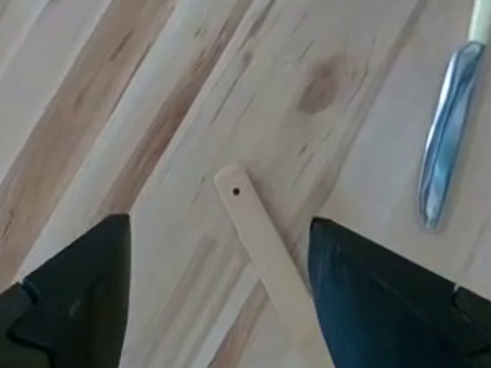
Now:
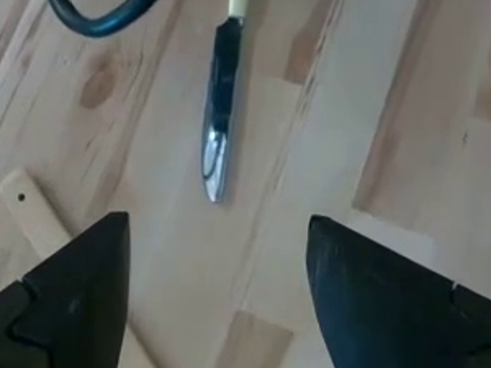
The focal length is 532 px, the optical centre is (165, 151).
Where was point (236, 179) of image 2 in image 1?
[454, 207]
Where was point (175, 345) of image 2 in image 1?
hidden
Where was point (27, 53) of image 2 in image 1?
[248, 49]
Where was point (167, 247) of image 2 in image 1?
hidden
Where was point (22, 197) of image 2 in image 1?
[236, 191]
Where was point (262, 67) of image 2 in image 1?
out of view
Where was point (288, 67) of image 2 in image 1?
out of view
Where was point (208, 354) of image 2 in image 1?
out of view
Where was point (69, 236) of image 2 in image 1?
[277, 235]
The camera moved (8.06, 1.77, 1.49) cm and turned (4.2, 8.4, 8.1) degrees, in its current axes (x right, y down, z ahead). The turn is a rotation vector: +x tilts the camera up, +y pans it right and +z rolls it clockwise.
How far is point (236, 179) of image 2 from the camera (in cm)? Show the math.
Match in image 1: (454, 207)
Lens distortion: small
With the camera's turn undone = (454, 207) rotated by (-4.2, -8.4, -8.1) degrees = (369, 208)
Parallax in x = 369 - 236 = 133 px
Pixels from centre = 369 - 165 = 204 px
Depth = (focal length * move right - pixels from centre * move ahead) / parallax = (532 * 8.06 - 204 * 1.49) / 133 = (4287.92 - 303.96) / 133 = 3983.96 / 133 = 30.0 cm
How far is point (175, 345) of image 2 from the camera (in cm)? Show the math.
Match in image 1: hidden, so can't triangulate
Estimated depth ~ 27.5 cm
